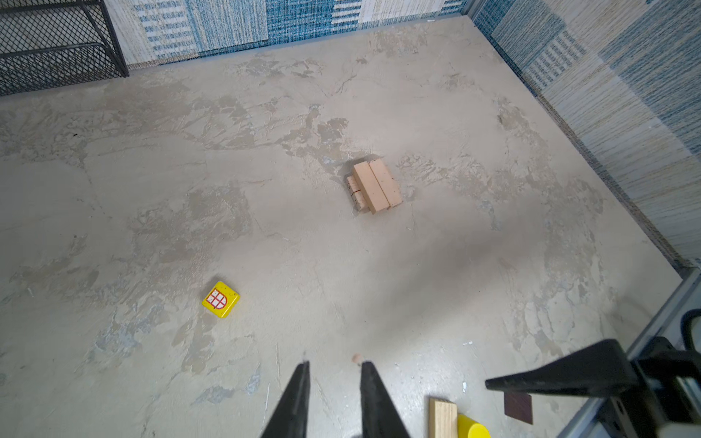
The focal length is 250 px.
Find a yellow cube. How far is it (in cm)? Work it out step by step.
Pixel: (220, 302)
Opposite edges: (210, 292), (231, 308)
Apparent size = √((231 - 210)² + (308 - 292)²) = 26 px
True size ≈ 3.0 cm
Distance from the camera = focal length × true size / apparent size = 250 × 3.0 / 26 = 28.8 cm
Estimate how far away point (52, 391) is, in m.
0.244
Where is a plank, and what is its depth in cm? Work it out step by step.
Pixel: (363, 175)
Opposite edges: (357, 163), (381, 210)
Apparent size = √((381 - 357)² + (210 - 163)²) = 53 px
True size ≈ 7.5 cm
Distance from the camera = focal length × true size / apparent size = 250 × 7.5 / 53 = 35.4 cm
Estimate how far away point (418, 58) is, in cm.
54.0
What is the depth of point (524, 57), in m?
0.608
